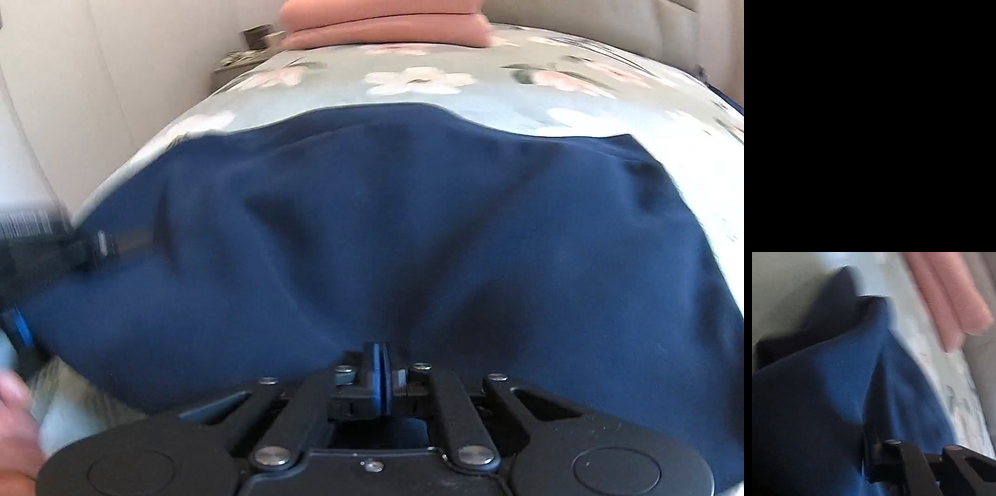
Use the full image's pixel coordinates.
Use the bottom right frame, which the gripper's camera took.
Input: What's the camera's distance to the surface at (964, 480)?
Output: 7.6 cm
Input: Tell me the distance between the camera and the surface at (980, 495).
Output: 6.6 cm
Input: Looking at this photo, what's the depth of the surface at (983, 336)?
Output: 150.1 cm
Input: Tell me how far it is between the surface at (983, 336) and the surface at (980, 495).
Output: 157.3 cm
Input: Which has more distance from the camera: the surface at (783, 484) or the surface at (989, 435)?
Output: the surface at (989, 435)
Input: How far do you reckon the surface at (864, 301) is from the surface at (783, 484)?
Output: 17.9 cm
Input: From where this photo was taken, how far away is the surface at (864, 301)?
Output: 22.5 cm
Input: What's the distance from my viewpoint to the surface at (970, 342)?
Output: 152.1 cm
